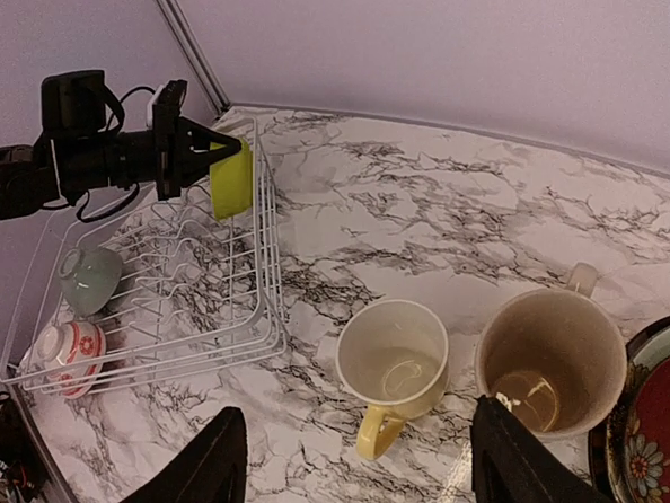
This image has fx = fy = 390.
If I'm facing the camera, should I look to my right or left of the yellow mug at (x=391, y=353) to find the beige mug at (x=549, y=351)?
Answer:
left
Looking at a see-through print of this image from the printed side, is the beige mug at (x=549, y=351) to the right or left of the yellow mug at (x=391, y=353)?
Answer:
right
